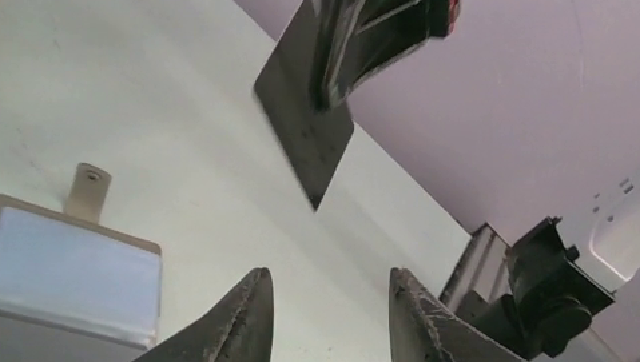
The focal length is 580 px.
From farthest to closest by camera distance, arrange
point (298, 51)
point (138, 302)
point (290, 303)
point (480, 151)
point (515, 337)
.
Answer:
point (480, 151), point (515, 337), point (290, 303), point (138, 302), point (298, 51)

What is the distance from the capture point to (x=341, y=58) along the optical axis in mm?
250

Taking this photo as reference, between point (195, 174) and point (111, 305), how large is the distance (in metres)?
0.17

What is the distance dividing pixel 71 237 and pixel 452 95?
58.1cm

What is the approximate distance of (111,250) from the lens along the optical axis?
348 millimetres

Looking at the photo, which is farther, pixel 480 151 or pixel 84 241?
pixel 480 151

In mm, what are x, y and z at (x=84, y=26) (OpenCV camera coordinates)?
(-212, -139, 531)

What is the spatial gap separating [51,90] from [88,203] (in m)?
0.12

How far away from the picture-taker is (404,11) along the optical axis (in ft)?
0.94

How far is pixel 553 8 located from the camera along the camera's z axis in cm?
71.2

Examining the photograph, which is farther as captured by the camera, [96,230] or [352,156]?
[352,156]

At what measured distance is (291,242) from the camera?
495 millimetres

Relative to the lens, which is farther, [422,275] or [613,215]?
[422,275]

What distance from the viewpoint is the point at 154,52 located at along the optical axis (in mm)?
578

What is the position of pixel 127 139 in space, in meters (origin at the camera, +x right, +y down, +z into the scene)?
(-0.150, -0.032, 0.455)

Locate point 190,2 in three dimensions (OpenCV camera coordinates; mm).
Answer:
(-158, -218, 718)

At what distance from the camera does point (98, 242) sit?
346mm

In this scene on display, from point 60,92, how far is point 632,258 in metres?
0.46

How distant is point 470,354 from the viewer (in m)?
0.09

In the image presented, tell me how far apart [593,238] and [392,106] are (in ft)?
1.41

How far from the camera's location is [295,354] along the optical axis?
15.84 inches

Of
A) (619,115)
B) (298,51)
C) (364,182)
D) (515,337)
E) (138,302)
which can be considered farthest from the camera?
(619,115)

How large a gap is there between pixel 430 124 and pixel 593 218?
38.2cm
